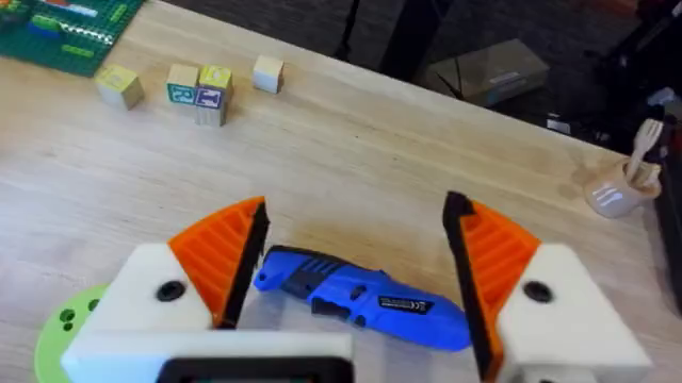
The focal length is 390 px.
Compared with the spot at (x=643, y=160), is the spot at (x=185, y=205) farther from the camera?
nope

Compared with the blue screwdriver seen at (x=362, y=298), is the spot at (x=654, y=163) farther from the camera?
yep

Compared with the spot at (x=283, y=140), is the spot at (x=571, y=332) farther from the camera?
nope

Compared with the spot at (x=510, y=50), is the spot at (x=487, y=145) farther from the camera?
nope

